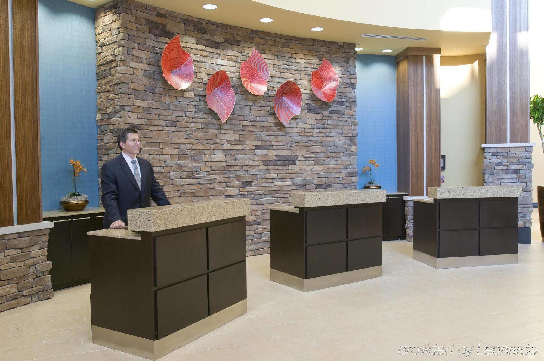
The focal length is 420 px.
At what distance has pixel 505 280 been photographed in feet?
16.4

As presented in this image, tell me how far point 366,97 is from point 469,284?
418cm

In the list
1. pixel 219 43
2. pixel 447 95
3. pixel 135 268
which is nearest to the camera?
pixel 135 268

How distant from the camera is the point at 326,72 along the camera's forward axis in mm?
7066

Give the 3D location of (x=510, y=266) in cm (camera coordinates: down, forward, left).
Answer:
(115, 566, -319)

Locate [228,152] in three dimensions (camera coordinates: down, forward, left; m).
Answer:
(-0.42, 6.34, 0.65)

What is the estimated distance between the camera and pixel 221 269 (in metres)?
3.64

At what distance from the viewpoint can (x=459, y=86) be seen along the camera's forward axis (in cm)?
848

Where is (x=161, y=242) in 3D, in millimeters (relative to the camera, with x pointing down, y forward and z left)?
(445, 3018, 785)

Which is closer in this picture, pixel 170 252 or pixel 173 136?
pixel 170 252

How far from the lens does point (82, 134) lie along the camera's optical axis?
5344 millimetres

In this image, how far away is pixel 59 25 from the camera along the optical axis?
5125 mm

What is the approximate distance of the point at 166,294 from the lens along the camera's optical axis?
120 inches

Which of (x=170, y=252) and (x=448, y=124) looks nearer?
(x=170, y=252)

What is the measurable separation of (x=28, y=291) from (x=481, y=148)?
797 cm

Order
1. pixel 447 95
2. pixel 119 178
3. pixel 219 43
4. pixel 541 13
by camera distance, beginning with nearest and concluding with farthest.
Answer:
pixel 119 178, pixel 219 43, pixel 447 95, pixel 541 13

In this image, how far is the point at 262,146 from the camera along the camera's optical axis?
6676 mm

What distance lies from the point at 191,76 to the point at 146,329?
12.2 feet

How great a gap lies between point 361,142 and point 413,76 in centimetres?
147

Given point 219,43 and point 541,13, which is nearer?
point 219,43

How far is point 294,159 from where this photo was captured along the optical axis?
6.96 m

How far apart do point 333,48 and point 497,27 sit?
9.16ft

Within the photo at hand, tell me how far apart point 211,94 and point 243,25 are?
1.23 meters
